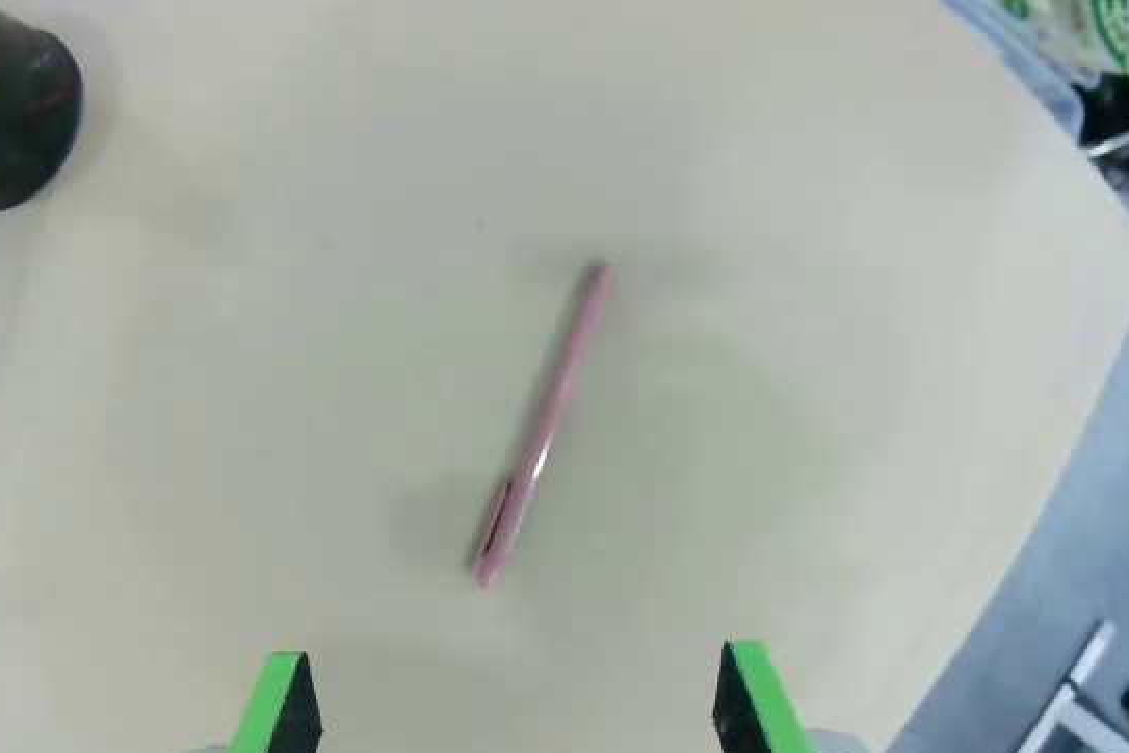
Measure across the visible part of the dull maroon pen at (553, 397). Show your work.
Actual span ≈ 13.9 cm
Edge pixels: (480, 582), (607, 265)
Apparent span = √((607 − 480)² + (582 − 265)²) = 341 px
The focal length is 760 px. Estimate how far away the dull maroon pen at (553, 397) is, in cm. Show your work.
Distance from the camera = focal length × actual span / apparent span = 760 × 13.9 / 341 = 31.0 cm
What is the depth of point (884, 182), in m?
0.30
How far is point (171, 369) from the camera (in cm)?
28.6
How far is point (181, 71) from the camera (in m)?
0.26
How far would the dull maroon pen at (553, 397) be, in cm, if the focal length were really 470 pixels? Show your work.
Distance from the camera = focal length × actual span / apparent span = 470 × 13.9 / 341 = 19.2 cm
